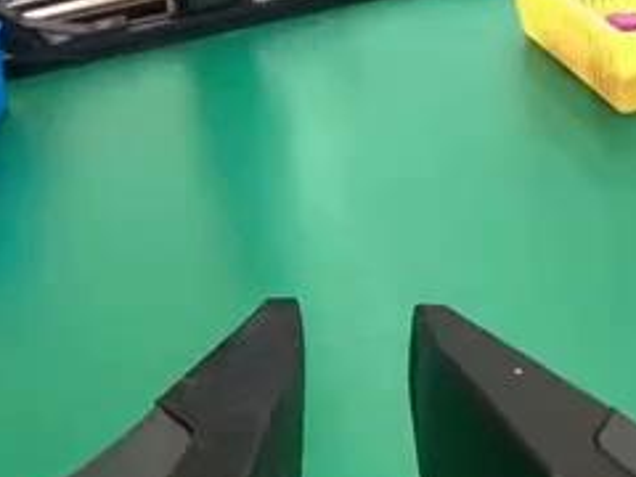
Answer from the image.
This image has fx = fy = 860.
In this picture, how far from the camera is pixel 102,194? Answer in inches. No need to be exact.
Around 19 in.

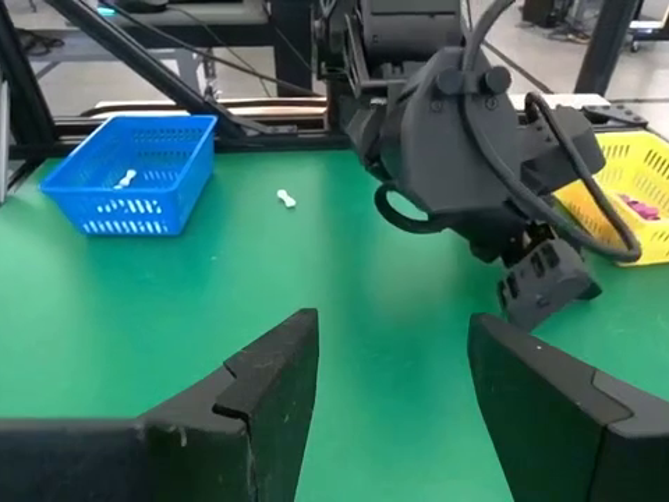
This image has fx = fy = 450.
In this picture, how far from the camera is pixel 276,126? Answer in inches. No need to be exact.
Around 22 in.

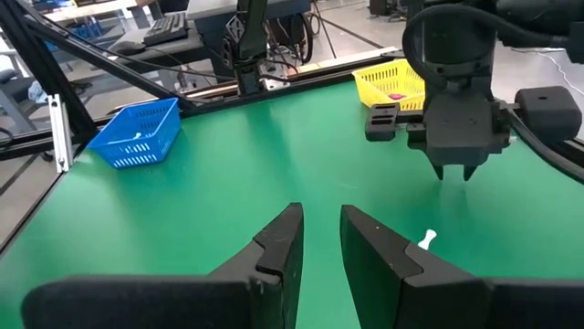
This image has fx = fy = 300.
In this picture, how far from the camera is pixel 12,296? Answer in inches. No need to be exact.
Around 12 in.

